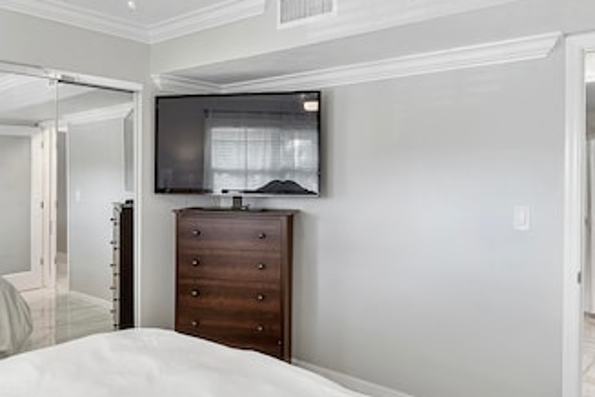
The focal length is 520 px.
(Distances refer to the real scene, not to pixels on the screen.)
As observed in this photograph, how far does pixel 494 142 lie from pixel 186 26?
203 cm

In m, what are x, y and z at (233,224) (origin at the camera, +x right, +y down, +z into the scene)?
(-0.44, 0.17, 3.48)

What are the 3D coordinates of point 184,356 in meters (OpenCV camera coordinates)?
(-0.45, 0.62, 2.08)

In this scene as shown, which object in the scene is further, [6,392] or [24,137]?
[24,137]

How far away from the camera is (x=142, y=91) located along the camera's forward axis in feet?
11.7

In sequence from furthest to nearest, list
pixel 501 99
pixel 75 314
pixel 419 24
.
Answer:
pixel 75 314
pixel 501 99
pixel 419 24

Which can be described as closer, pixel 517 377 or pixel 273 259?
pixel 517 377

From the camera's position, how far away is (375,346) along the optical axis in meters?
3.41

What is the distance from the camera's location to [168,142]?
3596mm

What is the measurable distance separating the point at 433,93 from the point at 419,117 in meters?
0.16

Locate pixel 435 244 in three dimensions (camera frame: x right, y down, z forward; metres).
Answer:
(0.82, 0.27, 3.13)

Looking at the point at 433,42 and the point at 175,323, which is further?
the point at 175,323

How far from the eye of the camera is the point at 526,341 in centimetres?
284

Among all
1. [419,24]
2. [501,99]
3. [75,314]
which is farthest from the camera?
[75,314]

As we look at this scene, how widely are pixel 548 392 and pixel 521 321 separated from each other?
0.37 m

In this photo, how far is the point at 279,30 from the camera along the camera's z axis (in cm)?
283

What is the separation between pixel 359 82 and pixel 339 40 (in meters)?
0.73

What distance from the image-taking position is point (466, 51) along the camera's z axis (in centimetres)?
288

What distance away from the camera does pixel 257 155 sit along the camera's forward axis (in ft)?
11.6

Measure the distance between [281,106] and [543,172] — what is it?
164 centimetres

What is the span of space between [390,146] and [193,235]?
4.80 feet

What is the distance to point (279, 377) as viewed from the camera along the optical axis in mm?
1903

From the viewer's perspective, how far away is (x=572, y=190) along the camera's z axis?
263cm
